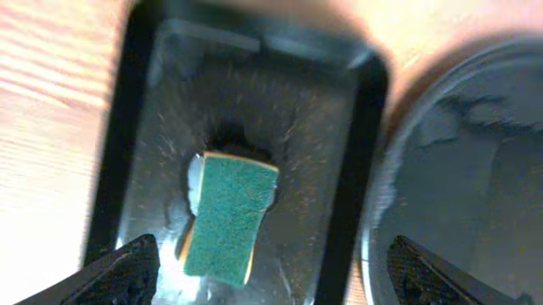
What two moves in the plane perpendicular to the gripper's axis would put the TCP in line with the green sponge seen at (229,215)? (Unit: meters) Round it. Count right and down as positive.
[-0.03, 0.06]
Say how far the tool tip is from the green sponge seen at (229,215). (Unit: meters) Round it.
0.11
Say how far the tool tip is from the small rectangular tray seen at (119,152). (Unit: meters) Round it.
0.15
